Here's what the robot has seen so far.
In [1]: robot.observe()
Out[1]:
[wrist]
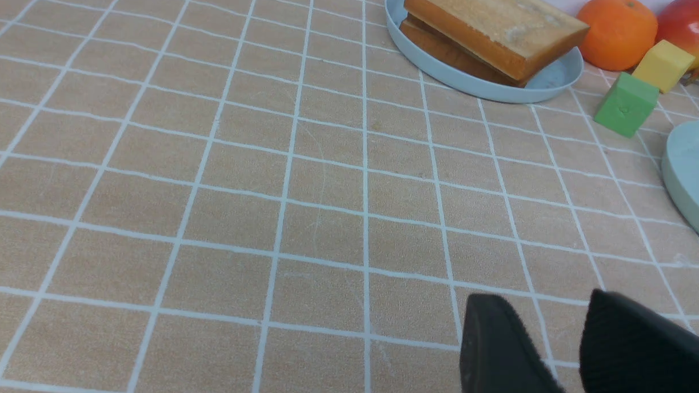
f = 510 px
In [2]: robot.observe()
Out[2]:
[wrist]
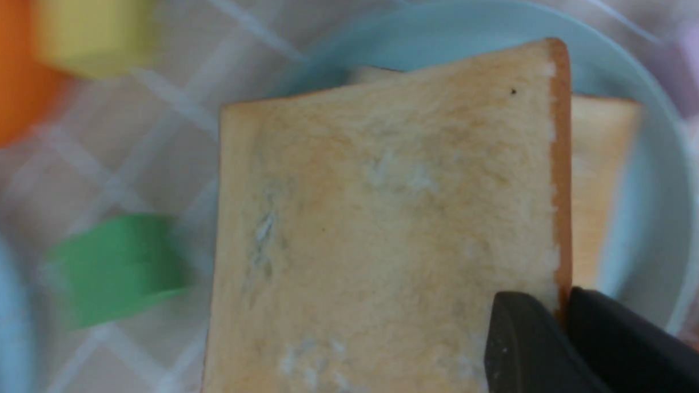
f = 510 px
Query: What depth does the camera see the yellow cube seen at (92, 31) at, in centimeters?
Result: 22.8 cm
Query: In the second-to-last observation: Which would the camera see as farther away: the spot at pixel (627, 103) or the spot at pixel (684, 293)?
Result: the spot at pixel (627, 103)
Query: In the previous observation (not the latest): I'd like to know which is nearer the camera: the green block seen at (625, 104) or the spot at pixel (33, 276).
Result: the spot at pixel (33, 276)
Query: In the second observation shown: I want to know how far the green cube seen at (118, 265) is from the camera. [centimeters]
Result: 21.2 cm
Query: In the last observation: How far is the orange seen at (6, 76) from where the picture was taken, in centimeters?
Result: 22.2 cm
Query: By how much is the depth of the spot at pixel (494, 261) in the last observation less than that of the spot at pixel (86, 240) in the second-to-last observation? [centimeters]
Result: 12.7 cm
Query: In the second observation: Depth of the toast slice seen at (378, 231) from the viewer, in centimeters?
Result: 14.2 cm
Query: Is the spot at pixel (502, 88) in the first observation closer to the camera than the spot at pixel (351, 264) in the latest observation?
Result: no
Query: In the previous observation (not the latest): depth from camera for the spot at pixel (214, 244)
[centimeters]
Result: 26.5 cm
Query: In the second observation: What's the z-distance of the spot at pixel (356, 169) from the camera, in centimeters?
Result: 15.1 cm
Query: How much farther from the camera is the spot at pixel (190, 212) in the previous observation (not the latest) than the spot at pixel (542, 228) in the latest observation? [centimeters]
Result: 16.3 cm
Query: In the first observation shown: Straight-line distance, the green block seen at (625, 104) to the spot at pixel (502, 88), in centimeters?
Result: 10.7 cm
